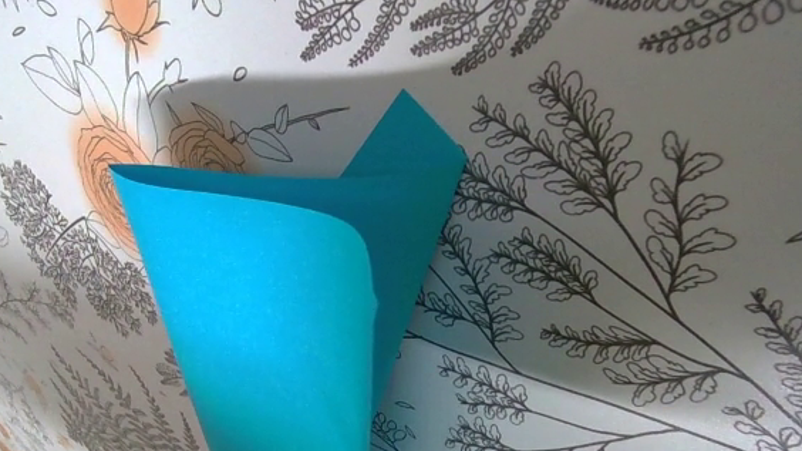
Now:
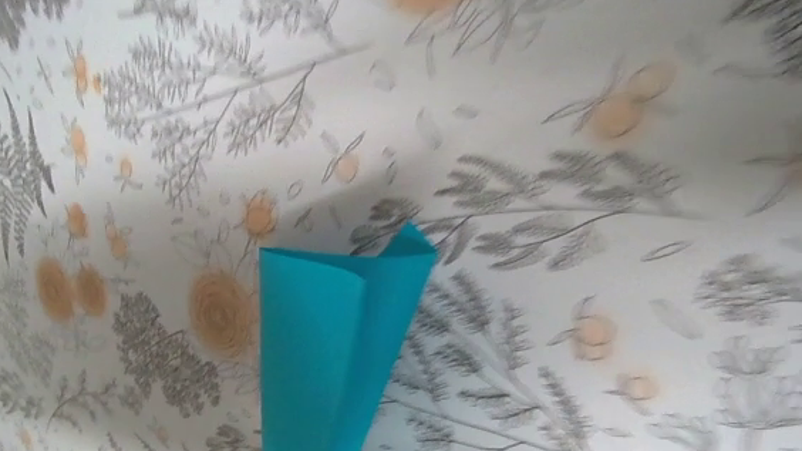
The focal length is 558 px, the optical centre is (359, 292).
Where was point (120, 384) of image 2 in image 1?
[42, 290]
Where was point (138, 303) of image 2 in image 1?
[21, 178]
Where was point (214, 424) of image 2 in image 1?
[159, 348]
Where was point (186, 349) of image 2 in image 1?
[97, 244]
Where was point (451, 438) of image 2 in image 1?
[525, 406]
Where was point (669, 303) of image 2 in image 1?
out of view
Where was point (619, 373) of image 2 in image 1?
out of view
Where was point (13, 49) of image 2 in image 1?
out of view
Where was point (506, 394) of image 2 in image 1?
[653, 341]
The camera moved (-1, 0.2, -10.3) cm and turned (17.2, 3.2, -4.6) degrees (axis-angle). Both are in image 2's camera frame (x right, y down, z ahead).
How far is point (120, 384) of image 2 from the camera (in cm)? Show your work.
In image 1: (42, 290)
Lens distortion: small
Corrected for the turn = (42, 290) rotated by (-17.2, -3.2, 4.6) degrees = (-20, 436)
Disparity in x = -20 - 120 = -140 px
Pixels from centre = -20 - 359 = -379 px
Depth = (focal length * move right - pixels from centre * move ahead) / disparity = (558 * (-1) - (-379) * (-10.3)) / (-140) = (-558 - 3903.7) / (-140) = -4461.7 / (-140) = 31.9 cm
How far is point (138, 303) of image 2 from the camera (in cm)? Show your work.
In image 1: (21, 178)
Lens distortion: small
Corrected for the turn = (21, 178) rotated by (-17.2, -3.2, 4.6) degrees = (-11, 318)
Disparity in x = -11 - 138 = -149 px
Pixels from centre = -11 - 359 = -370 px
Depth = (focal length * move right - pixels from centre * move ahead) / disparity = (558 * (-1) - (-370) * (-10.3)) / (-149) = (-558 - 3811) / (-149) = -4369 / (-149) = 29.3 cm
